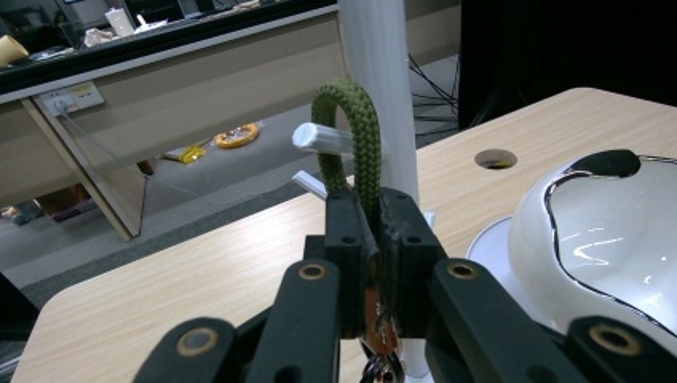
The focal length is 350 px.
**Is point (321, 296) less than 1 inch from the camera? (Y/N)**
N

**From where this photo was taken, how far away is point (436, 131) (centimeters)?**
174.5 centimeters

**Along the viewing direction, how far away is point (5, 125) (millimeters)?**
1140 millimeters

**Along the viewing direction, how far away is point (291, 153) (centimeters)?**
191.1 centimeters

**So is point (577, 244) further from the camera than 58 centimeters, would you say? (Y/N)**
N

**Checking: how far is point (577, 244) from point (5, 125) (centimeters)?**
157.6 centimeters

